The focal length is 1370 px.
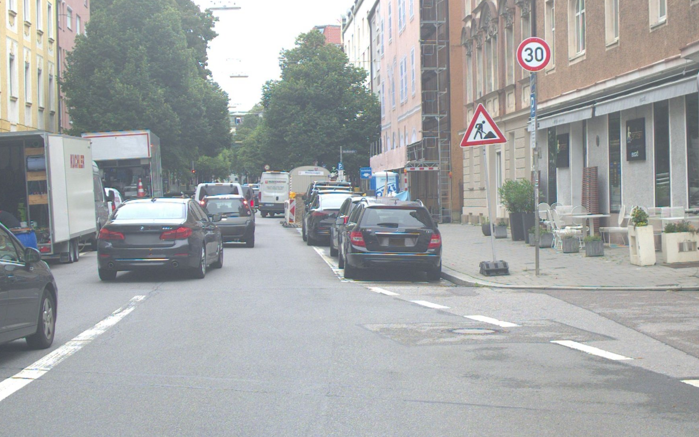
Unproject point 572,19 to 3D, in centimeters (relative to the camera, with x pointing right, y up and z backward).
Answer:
(618, 549, -3790)

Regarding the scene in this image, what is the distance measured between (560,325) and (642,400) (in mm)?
5260

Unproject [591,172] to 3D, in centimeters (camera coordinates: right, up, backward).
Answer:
(649, 123, -3672)

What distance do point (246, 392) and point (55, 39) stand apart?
61033mm

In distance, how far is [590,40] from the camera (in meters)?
36.7

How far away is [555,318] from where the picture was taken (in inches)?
652

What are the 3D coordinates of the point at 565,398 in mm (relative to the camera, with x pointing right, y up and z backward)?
(1638, -1353, -10353)

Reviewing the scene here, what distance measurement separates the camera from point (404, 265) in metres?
24.1

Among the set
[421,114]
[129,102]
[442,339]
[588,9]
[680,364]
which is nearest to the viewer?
[680,364]

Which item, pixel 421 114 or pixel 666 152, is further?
pixel 421 114

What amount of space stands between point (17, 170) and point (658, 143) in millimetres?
15743

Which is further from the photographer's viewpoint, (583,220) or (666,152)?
(583,220)

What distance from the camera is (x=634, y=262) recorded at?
2504 cm

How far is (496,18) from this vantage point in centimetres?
4935

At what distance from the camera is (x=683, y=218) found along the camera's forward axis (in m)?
26.0

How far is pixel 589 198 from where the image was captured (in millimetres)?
36726

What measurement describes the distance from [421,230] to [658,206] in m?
7.87

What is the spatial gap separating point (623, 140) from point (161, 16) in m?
42.3

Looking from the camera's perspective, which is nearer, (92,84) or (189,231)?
(189,231)

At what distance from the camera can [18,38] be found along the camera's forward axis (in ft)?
195

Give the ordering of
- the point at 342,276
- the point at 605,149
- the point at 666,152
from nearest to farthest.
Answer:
the point at 342,276, the point at 666,152, the point at 605,149

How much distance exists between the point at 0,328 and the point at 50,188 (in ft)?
65.7

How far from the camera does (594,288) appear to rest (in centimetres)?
2115
